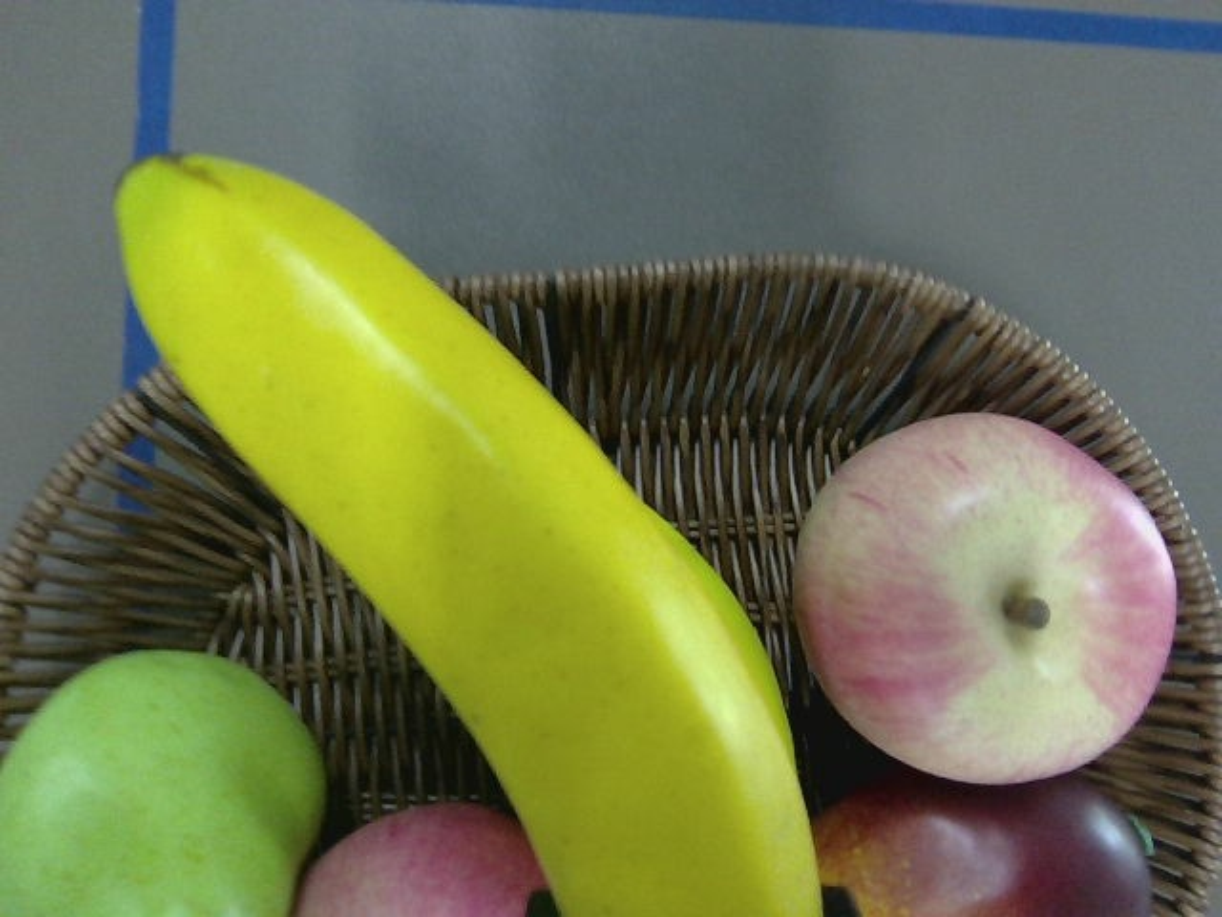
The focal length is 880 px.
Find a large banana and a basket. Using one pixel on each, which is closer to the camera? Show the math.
Large banana: at (600, 660), depth ≈ 11.1 cm
Basket: at (728, 377), depth ≈ 23.4 cm
Depths: 11.1 < 23.4
Closer to the camera: large banana
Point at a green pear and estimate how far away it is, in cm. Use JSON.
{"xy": [163, 784], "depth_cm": 16.3}
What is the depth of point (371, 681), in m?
0.226
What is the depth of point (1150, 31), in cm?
28.3
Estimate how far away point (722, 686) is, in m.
0.117
